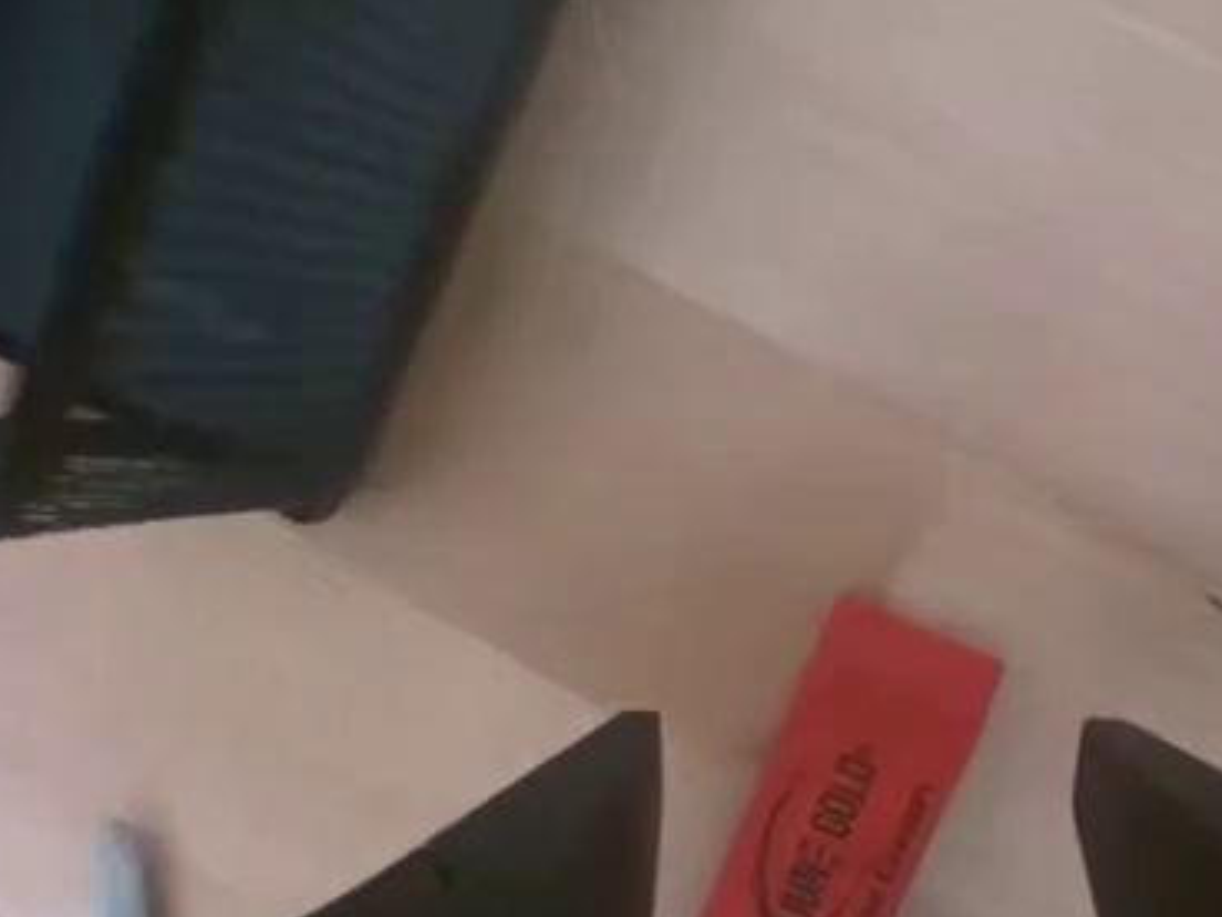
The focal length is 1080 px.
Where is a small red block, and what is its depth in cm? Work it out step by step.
Location: (845, 828)
Endpoints: (757, 787), (921, 860)
Apparent span = √((921 - 757)² + (860 - 787)²) = 180 px
Actual span ≈ 2.0 cm
Depth = focal length × actual span / apparent span = 1080 × 2.0 / 180 = 12.0 cm
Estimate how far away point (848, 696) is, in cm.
11.5
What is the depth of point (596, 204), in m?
0.114
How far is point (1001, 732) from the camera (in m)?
0.115
